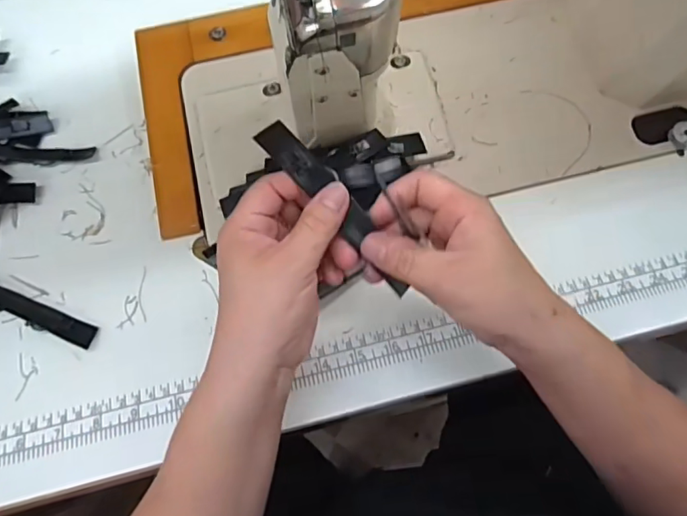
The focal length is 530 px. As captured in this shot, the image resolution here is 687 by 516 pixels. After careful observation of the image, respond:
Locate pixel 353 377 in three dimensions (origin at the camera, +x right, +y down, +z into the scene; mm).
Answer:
(7, 81, 380)

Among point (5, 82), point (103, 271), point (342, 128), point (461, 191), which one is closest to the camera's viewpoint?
point (461, 191)

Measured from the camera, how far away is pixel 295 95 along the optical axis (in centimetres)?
31.8

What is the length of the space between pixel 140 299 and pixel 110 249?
51 mm

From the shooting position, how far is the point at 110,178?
1.454 feet

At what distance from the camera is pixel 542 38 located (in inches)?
17.42

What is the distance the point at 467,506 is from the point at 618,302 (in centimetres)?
30.1

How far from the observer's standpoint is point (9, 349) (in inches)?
15.51

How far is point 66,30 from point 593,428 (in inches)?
22.35

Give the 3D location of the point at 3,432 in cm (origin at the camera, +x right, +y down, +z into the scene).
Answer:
(-22.9, 11.5, 37.8)

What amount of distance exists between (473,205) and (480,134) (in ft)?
0.54

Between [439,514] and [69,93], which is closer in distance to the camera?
[69,93]

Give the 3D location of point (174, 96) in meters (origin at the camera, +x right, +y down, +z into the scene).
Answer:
(-0.146, -0.141, 0.443)

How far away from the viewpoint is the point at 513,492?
1.787 feet

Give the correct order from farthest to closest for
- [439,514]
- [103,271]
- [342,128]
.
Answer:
1. [439,514]
2. [103,271]
3. [342,128]

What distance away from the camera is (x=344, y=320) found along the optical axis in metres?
0.39

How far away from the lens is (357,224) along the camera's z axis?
31.0 cm

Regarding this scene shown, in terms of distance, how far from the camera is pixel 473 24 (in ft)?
1.46

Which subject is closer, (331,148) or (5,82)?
(331,148)

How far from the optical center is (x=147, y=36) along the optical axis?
458 millimetres

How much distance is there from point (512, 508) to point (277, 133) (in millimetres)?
451

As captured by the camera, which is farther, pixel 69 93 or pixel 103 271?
pixel 69 93

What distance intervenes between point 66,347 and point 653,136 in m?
0.49
